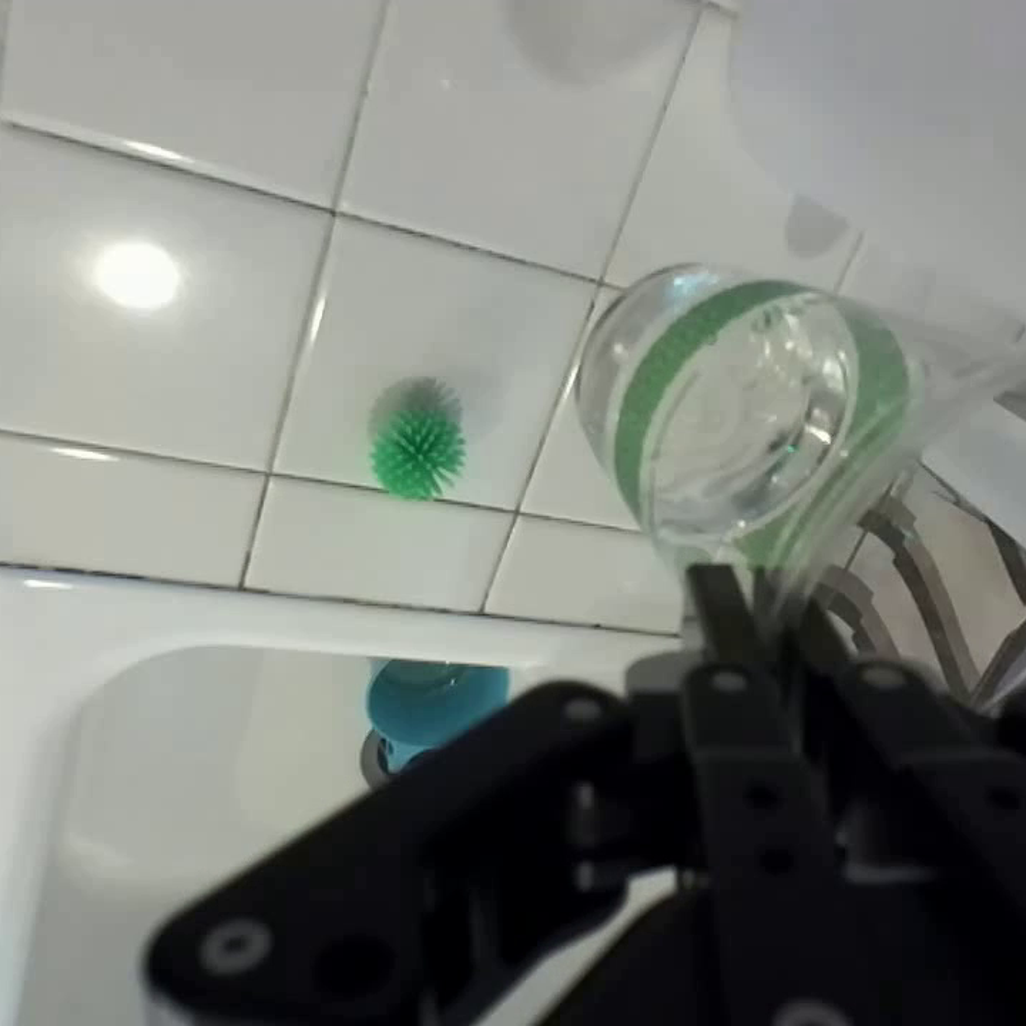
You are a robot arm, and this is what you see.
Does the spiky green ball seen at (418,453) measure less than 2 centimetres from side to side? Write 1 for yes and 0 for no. 0
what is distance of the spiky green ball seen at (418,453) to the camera 41.3 centimetres
